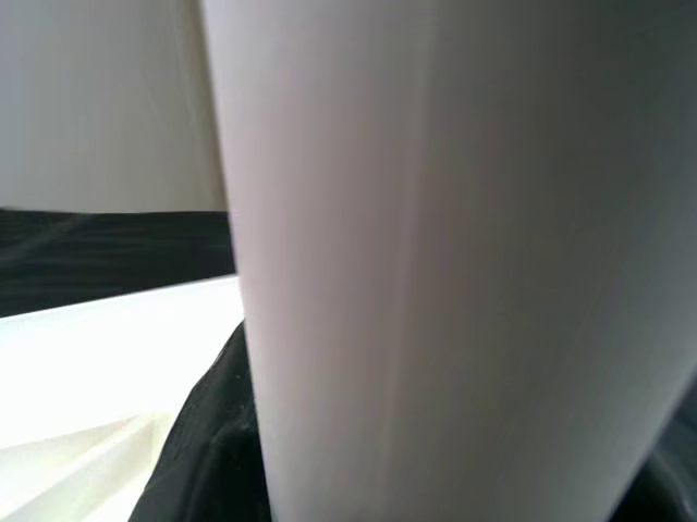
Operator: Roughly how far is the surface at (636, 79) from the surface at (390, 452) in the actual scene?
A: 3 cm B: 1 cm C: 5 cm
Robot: C
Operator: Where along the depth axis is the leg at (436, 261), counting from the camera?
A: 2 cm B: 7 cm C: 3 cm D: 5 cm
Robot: D
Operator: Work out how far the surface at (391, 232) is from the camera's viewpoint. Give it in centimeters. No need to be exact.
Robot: 5 cm
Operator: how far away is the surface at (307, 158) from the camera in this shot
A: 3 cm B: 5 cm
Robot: B
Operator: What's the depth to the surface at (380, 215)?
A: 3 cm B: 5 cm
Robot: B
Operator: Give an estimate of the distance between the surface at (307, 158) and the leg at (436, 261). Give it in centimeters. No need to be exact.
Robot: 2 cm
